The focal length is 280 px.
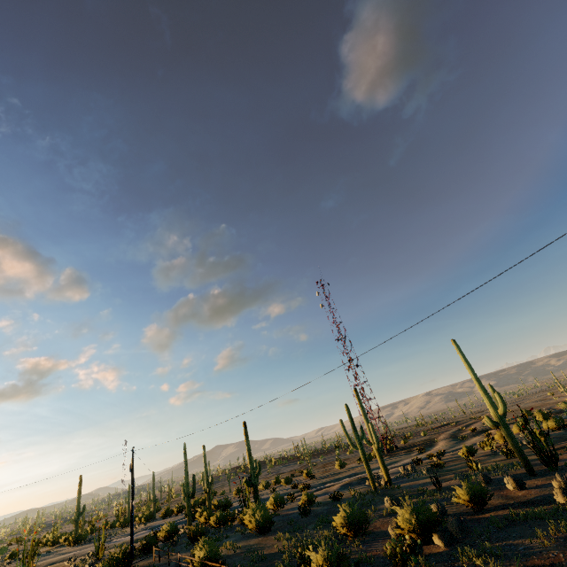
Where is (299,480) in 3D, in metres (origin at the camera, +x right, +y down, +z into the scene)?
(3.70, 44.54, 64.06)

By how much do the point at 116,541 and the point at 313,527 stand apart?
37.5m

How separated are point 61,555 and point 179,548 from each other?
1327 inches

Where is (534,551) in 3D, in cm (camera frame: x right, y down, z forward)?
(920, 982, 1038)

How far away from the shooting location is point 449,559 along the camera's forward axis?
11.6 m

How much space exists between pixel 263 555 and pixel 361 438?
50.7ft

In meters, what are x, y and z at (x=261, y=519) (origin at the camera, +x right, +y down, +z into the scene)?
(-1.81, 19.68, 23.62)

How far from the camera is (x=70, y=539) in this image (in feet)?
164

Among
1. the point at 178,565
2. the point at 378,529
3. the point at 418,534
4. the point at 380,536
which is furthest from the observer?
the point at 178,565

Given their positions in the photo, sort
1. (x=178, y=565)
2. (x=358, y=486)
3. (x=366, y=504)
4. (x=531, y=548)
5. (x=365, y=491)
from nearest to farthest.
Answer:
(x=531, y=548) → (x=178, y=565) → (x=366, y=504) → (x=365, y=491) → (x=358, y=486)

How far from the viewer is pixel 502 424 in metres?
21.9

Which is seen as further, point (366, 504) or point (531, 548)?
point (366, 504)

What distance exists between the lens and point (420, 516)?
45.2ft

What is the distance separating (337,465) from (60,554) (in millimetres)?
50610

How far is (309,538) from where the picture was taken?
19.5 m

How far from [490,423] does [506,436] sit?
129 cm

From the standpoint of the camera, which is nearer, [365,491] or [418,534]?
[418,534]

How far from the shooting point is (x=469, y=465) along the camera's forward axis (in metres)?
27.0

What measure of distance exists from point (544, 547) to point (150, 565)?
27353 millimetres

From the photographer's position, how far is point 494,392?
77.2ft

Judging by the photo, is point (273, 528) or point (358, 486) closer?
point (273, 528)

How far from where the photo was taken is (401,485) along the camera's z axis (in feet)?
92.4

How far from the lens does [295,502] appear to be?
1335 inches
